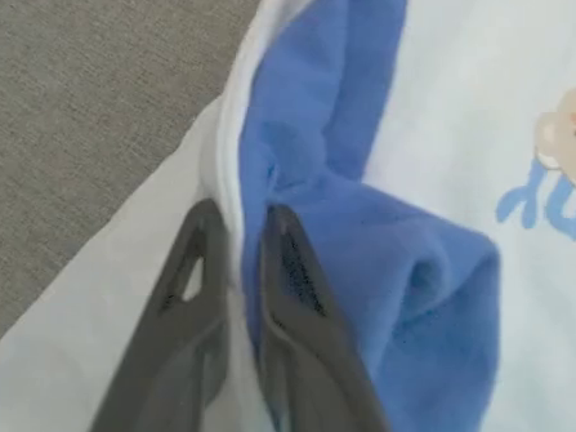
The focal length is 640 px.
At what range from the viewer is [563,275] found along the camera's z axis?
0.16 metres

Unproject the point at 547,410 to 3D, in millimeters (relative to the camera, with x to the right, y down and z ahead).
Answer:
(59, 44, 156)

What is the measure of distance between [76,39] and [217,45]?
48mm

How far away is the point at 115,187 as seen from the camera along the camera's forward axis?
0.606 feet

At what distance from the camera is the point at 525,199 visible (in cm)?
15.9

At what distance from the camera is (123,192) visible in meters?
0.18

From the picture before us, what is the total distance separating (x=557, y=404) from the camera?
157 millimetres

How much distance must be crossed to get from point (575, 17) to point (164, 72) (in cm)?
11.7

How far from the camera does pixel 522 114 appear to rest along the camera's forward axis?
15.9 cm

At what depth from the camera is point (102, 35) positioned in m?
0.20

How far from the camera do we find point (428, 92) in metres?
0.14

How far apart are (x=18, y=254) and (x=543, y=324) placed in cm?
14.0

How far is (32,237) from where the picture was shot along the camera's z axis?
0.18m

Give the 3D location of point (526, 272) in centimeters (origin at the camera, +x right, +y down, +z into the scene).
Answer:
(5.6, 1.3, 15.8)

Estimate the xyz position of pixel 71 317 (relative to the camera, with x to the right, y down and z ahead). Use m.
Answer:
(-0.058, 0.028, 0.168)

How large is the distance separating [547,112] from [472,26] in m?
0.03
